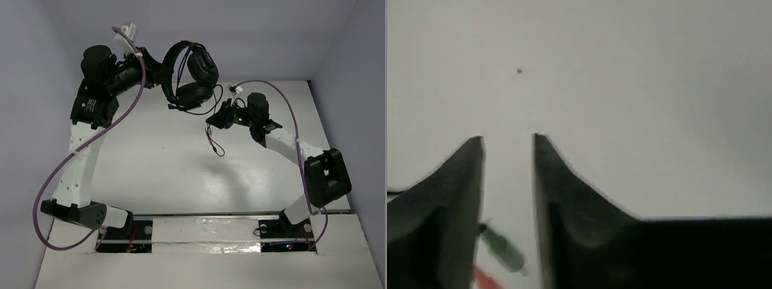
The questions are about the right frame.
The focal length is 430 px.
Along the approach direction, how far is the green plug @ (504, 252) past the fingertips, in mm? 44
